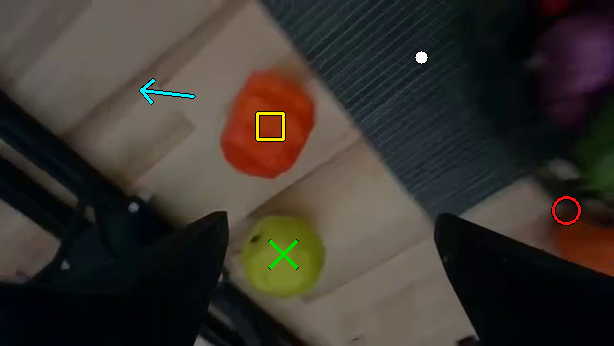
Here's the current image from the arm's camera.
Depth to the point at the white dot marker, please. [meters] 0.242
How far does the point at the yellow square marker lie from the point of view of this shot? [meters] 0.193
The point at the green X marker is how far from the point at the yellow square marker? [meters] 0.113
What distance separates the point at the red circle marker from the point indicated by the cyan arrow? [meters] 0.411
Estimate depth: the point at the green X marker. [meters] 0.255
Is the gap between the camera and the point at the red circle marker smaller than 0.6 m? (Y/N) Y
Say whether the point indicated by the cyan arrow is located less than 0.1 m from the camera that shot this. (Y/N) N
